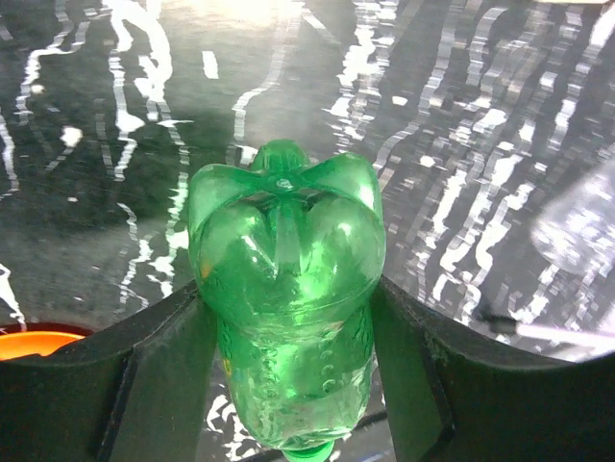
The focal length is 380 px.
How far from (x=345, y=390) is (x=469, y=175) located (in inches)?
7.36

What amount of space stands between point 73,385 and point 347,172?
8.4cm

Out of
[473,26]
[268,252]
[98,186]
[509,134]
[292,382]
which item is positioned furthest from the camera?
[509,134]

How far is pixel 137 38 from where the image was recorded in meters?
0.135

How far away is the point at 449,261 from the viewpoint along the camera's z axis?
29.9 centimetres

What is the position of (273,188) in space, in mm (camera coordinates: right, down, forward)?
(-8, -13, 108)

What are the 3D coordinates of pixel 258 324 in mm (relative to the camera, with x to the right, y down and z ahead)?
(-12, 26, 108)

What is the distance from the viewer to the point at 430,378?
0.263ft

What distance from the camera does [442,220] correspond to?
27.0 cm

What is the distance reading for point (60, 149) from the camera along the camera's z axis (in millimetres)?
141

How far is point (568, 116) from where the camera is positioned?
0.907ft

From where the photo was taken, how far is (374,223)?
0.361ft

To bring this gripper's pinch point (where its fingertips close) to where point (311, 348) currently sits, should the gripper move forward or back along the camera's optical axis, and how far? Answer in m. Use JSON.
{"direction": "back", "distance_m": 0.030}

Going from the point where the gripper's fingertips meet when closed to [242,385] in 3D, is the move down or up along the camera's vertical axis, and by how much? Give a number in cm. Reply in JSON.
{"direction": "down", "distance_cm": 3.4}

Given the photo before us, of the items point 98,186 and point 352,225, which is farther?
point 98,186

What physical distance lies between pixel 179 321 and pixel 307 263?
0.118ft

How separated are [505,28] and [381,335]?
0.630 ft

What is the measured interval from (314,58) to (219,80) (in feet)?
0.147

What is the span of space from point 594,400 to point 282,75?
158 millimetres

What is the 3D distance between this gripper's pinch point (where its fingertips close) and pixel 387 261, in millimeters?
130

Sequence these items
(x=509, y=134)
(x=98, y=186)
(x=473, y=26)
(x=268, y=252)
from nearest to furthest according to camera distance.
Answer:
(x=268, y=252) → (x=98, y=186) → (x=473, y=26) → (x=509, y=134)

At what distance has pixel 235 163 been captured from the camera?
0.578 feet

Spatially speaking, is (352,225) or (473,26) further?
(473,26)

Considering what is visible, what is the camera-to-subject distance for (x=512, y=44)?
0.217 meters

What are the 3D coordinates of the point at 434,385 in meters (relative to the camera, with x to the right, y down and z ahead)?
(0.028, 0.031, 0.078)

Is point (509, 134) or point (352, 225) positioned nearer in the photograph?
point (352, 225)

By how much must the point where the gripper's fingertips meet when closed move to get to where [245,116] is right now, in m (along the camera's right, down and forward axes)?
(-0.023, -0.070, 0.018)
